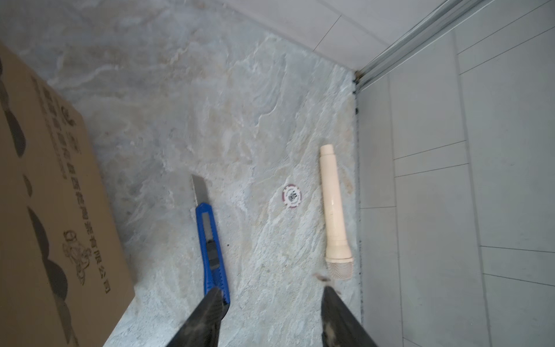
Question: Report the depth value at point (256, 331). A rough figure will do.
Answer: 29 cm

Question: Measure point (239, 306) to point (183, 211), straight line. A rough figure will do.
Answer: 16 cm

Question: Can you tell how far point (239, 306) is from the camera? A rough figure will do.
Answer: 29 cm

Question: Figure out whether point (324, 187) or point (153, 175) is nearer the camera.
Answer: Point (153, 175)

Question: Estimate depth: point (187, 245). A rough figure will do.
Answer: 27 cm

